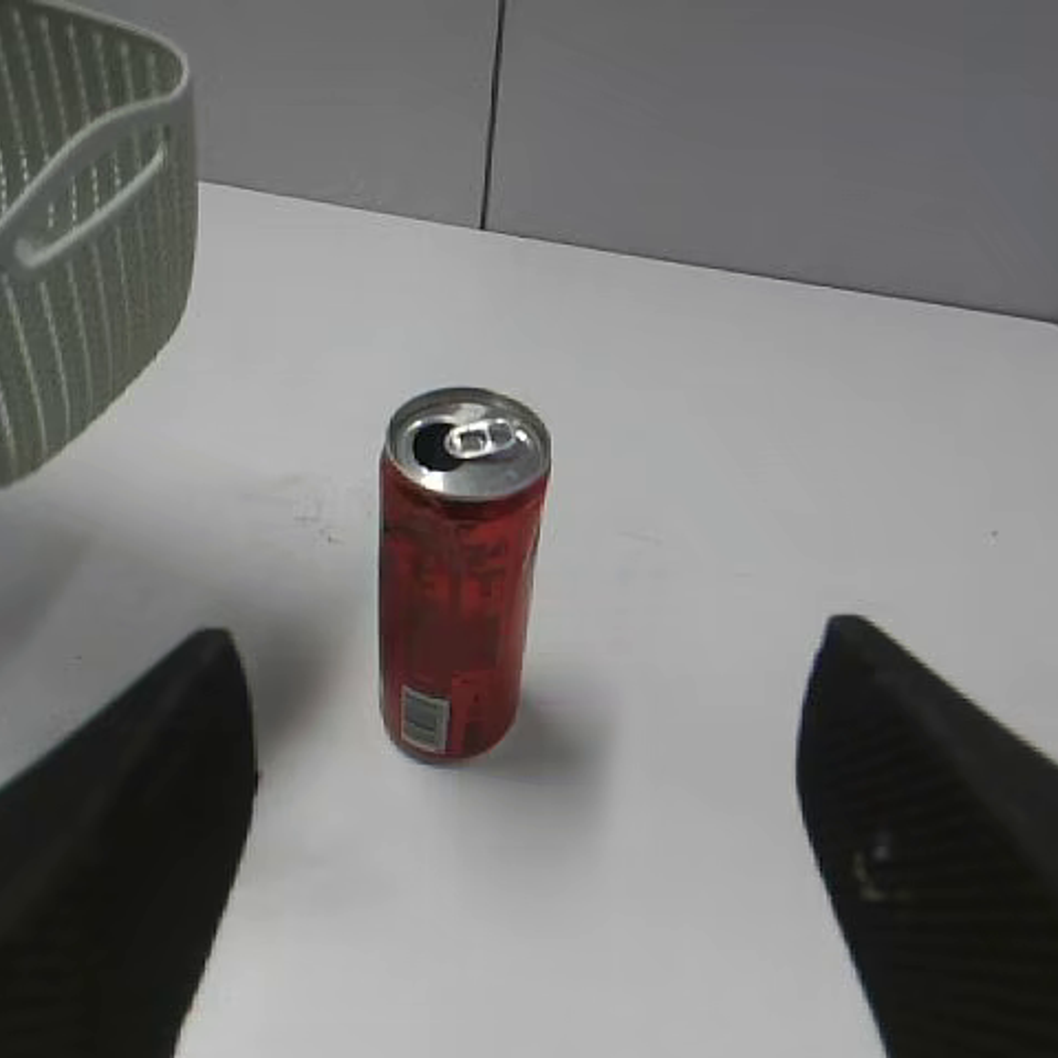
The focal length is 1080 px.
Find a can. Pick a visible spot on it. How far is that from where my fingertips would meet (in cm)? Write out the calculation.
Where the fingertips would meet: pixel (534, 715), depth ≈ 12.1 cm
Can: pixel (463, 468), depth ≈ 33.6 cm
Forward = object depth - fingertip depth = 33.6 - 12.1 = 21.5 cm
Right of the fingertips ≈ -2.4 cm
Down from the fingertips ≈ -3.2 cm
Straight-line distance = sqrt(forward^2 + right^2 + down^2) = sqrt(21.5^2 + (-2.4)^2 + (-3.2)^2) = 21.9 cm
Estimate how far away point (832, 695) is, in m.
0.112
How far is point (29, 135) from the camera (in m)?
0.423
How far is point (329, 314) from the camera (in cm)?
66.1
